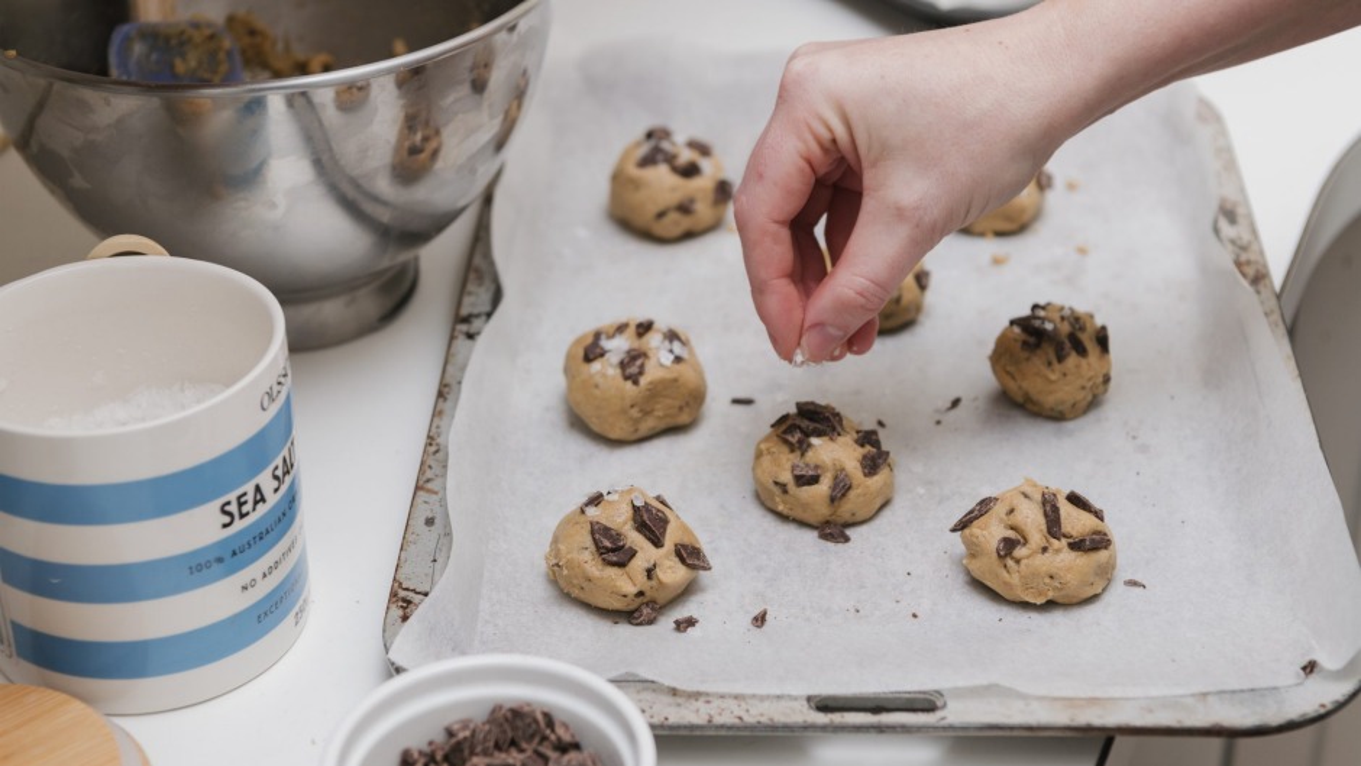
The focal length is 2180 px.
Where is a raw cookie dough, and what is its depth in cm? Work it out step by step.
Location: (624, 550)
Opposite edges: (548, 552), (704, 553)
Span in the image = sqrt((704 - 548)**2 + (553 - 552)**2) = 156 px
Physical span ~ 4.8 cm
Distance = focal length * physical span / span in the image = 2180 * 4.8 / 156 = 67.1 cm
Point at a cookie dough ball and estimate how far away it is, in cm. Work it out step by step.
Location: (1038, 545)
Opposite edges: (950, 529), (1114, 559)
Span in the image = sqrt((1114 - 950)**2 + (559 - 529)**2) = 167 px
Physical span ~ 5.2 cm
Distance = focal length * physical span / span in the image = 2180 * 5.2 / 167 = 67.9 cm
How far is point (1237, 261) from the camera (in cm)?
80.6
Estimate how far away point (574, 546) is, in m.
0.673
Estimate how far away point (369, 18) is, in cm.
82.4
